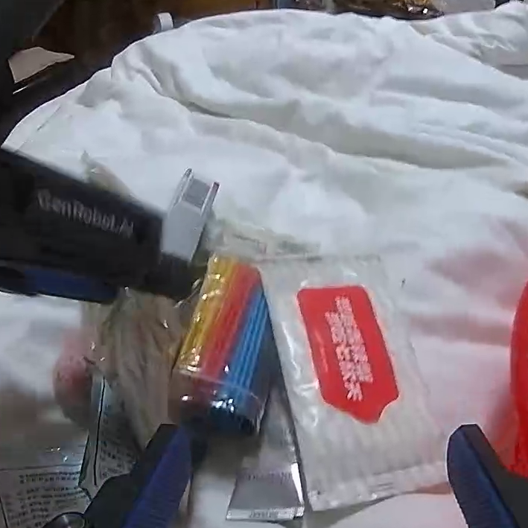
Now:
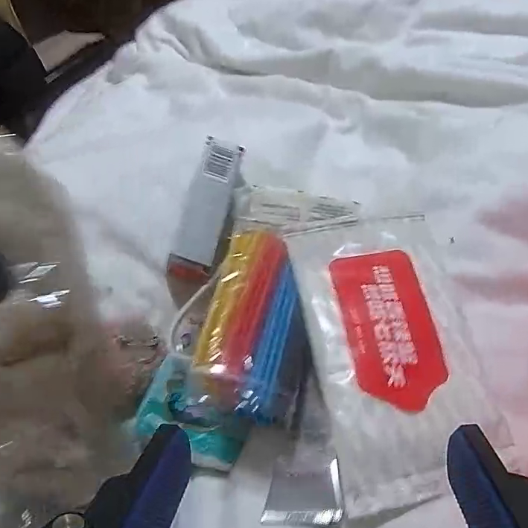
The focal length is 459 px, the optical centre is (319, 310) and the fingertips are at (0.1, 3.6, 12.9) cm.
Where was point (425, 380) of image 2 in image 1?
[379, 397]
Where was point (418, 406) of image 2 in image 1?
[373, 418]
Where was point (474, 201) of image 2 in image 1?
[422, 250]
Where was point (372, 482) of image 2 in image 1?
[333, 482]
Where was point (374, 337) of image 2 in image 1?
[336, 358]
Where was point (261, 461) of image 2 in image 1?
[226, 464]
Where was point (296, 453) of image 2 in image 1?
[260, 457]
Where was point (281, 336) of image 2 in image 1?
[254, 351]
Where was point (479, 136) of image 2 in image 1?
[430, 194]
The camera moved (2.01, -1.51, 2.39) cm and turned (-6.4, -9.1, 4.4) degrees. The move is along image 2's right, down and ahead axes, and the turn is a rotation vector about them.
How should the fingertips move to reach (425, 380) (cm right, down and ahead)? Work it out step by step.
In image 1: (379, 397)
Lens distortion: small
Corrected for the turn = (379, 397) rotated by (6.4, 9.1, -4.4) degrees = (459, 339)
Disparity in y = 339 - 380 = -41 px
Pixels from centre = 339 - 310 = 29 px
Depth = (focal length * move down - pixels from centre * move ahead) / disparity = (459 * (-1.51) - 29 * 2.39) / (-41) = (-693.09 - 69.31) / (-41) = -762.4 / (-41) = 18.6 cm
Right of the camera = (x - centre x) * depth / focal length = (425 - 319) * 18.6 / 459 = 4.3 cm
Down from the camera = (y - centre y) * depth / focal length = (380 - 310) * 18.6 / 459 = 2.8 cm
Offset = (right, down, depth) - fingertips = (4.3, 2.8, 18.6) - (0.1, 3.6, 12.9) = (4.2, -0.8, 5.7) cm
Between the fingers? no
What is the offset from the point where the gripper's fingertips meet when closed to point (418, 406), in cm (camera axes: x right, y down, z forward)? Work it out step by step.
In image 1: (373, 418)
Lens distortion: small
Corrected for the turn = (373, 418) rotated by (6.4, 9.1, -4.4) degrees = (454, 360)
Disparity in y = 360 - 406 = -46 px
Pixels from centre = 360 - 310 = 50 px
Depth = (focal length * move down - pixels from centre * move ahead) / disparity = (459 * (-1.51) - 50 * 2.39) / (-46) = (-693.09 - 119.5) / (-46) = -812.59 / (-46) = 17.7 cm
Right of the camera: about 4.0 cm
Down from the camera: about 3.8 cm
Offset = (right, down, depth) - fingertips = (4.0, 3.8, 17.7) - (0.1, 3.6, 12.9) = (3.9, 0.2, 4.8) cm
Between the fingers? no
